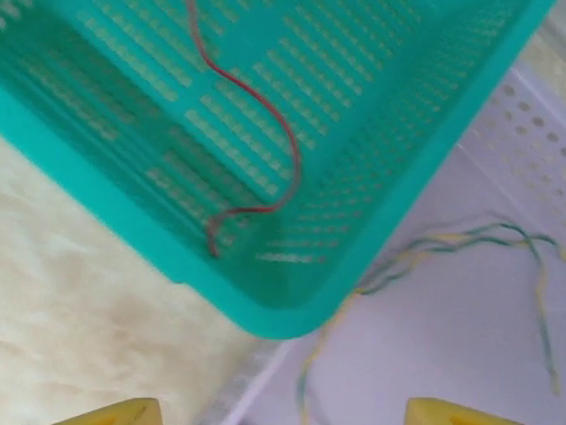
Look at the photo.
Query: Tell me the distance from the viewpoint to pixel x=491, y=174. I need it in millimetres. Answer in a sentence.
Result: Along the camera's viewing axis, pixel x=491, y=174 is 405 millimetres out.
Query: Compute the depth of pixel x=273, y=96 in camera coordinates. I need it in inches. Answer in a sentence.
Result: The estimated depth of pixel x=273, y=96 from the camera is 14.1 inches.
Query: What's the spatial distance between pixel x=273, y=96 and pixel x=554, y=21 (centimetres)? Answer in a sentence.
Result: The segment joining pixel x=273, y=96 and pixel x=554, y=21 has a length of 30.9 centimetres.
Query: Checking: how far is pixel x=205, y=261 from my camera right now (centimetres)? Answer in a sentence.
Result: The camera sees pixel x=205, y=261 at a depth of 21.5 centimetres.
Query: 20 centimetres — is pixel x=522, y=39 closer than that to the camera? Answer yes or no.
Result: No.
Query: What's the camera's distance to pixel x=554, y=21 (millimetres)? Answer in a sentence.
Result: The distance between the lens and pixel x=554, y=21 is 485 millimetres.
